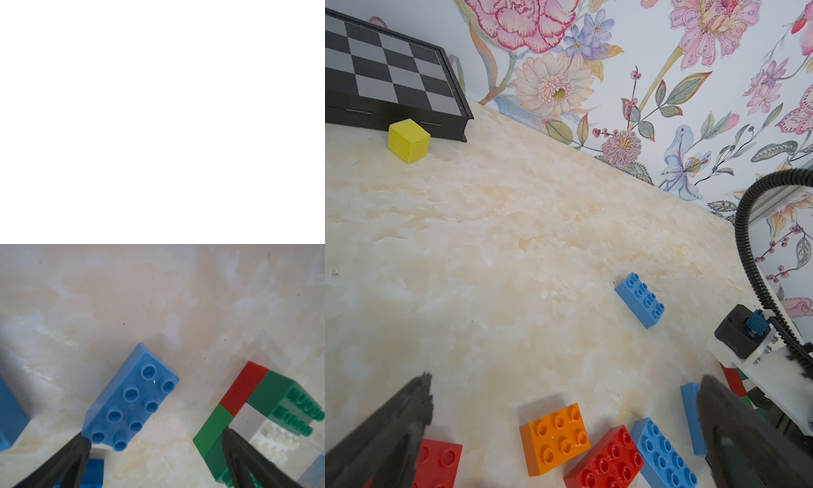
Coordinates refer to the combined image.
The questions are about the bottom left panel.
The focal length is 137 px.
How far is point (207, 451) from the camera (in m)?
0.130
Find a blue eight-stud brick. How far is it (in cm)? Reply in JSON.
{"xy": [131, 400], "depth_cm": 8.0}
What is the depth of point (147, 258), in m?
0.081
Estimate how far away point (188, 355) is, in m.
0.110
